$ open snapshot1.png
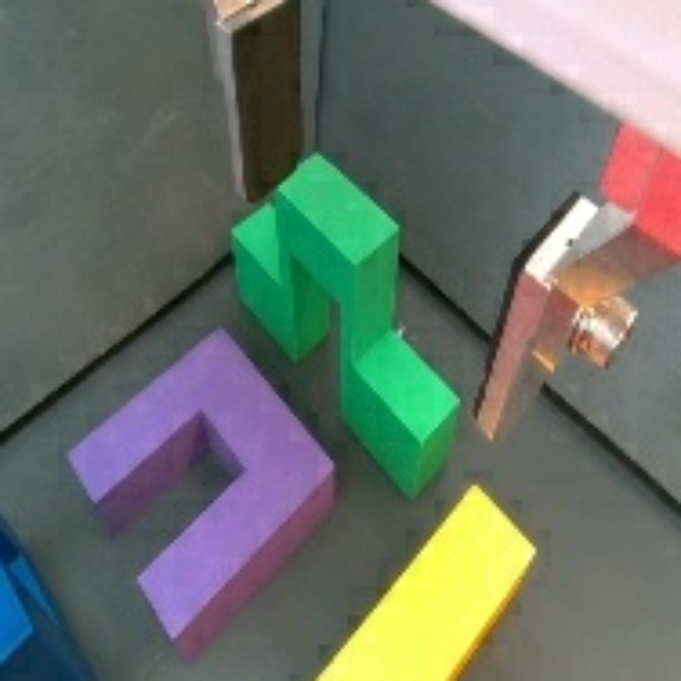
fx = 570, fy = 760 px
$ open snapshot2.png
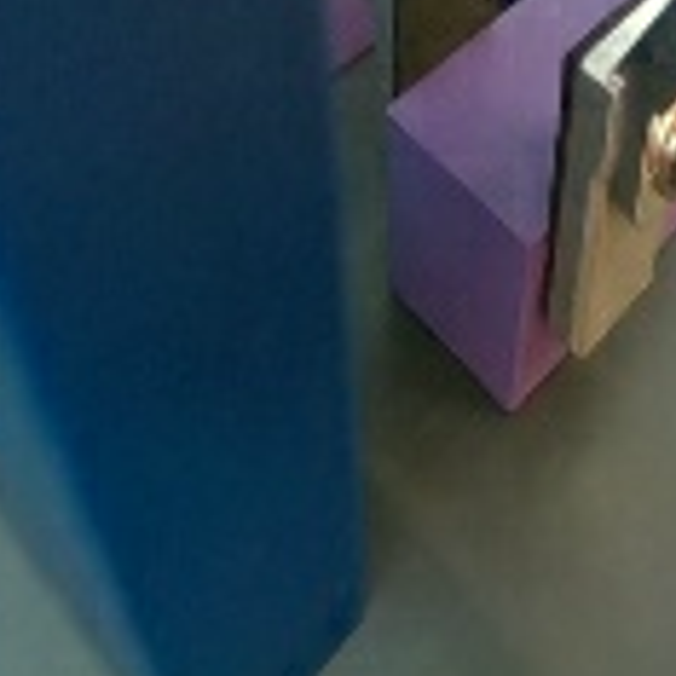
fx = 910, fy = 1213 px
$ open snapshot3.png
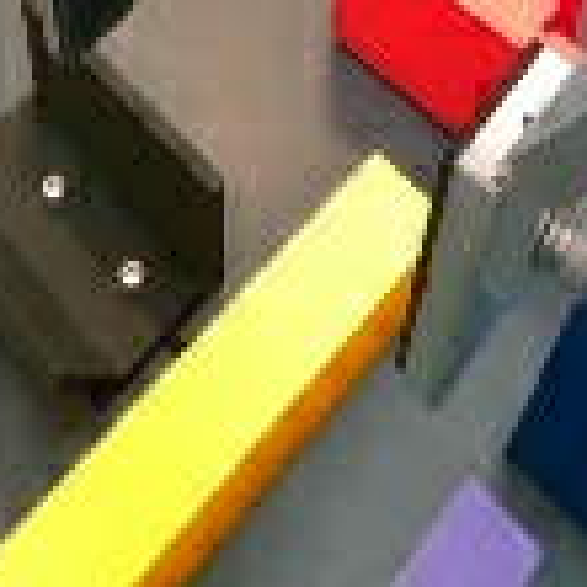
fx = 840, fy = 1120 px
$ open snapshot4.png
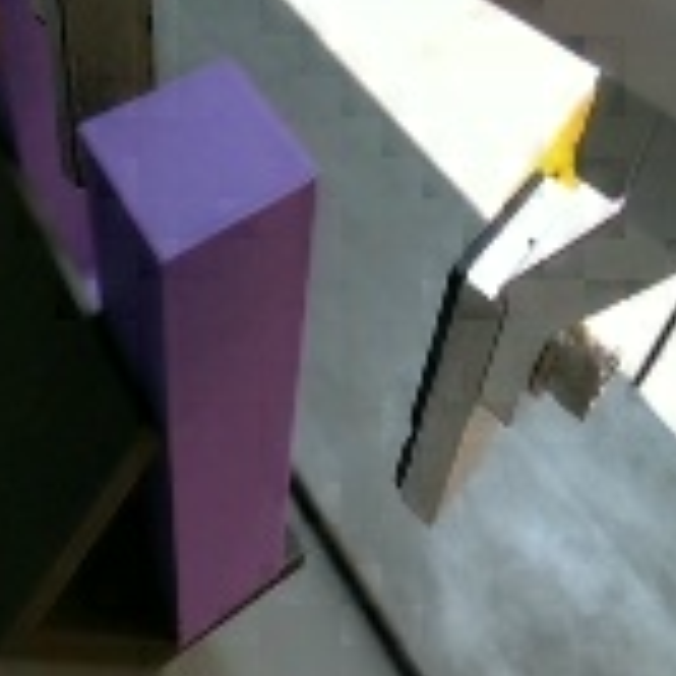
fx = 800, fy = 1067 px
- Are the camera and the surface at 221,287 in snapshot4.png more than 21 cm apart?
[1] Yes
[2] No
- [2] No
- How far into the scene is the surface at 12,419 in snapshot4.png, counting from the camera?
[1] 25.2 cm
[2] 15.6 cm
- [2] 15.6 cm
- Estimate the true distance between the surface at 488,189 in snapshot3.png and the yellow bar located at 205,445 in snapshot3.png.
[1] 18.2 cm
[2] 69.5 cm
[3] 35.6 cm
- [1] 18.2 cm
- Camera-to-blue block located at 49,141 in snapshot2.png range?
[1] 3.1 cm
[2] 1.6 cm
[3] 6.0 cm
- [3] 6.0 cm
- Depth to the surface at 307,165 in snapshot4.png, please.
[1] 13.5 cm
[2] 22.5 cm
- [1] 13.5 cm
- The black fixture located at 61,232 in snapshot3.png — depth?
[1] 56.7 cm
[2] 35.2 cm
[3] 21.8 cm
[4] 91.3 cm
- [2] 35.2 cm
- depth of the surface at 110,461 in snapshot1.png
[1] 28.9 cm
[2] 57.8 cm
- [1] 28.9 cm
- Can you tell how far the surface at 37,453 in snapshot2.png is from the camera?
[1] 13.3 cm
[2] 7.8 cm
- [2] 7.8 cm
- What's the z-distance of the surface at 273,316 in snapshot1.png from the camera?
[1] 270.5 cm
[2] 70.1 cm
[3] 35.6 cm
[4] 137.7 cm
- [3] 35.6 cm
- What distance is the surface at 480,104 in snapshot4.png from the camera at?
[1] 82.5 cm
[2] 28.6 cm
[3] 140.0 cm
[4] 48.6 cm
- [1] 82.5 cm
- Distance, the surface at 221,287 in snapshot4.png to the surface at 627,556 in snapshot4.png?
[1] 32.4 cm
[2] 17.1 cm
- [1] 32.4 cm
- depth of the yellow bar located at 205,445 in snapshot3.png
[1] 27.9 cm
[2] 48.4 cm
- [1] 27.9 cm
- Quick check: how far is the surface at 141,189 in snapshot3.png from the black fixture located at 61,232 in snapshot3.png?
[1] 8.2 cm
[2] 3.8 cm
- [2] 3.8 cm
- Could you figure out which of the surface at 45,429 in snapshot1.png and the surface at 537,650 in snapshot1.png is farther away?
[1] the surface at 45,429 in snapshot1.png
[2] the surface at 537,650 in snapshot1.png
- [1] the surface at 45,429 in snapshot1.png
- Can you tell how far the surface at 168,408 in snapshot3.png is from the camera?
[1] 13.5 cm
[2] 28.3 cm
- [2] 28.3 cm
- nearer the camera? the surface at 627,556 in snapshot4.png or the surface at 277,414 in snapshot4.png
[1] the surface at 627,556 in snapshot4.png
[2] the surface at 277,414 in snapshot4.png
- [2] the surface at 277,414 in snapshot4.png
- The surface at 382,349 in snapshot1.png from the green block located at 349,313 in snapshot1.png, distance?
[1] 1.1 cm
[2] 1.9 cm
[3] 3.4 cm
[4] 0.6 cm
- [3] 3.4 cm
